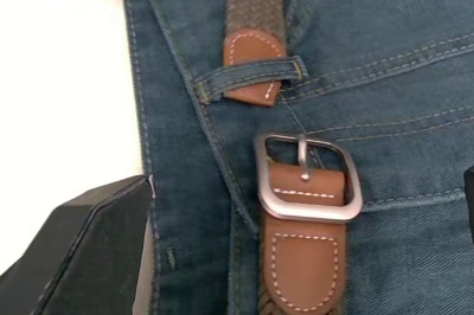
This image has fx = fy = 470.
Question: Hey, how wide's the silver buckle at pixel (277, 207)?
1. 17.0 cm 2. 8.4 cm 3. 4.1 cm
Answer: 3

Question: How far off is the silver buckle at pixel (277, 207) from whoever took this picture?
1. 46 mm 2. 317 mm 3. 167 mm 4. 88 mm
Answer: 3

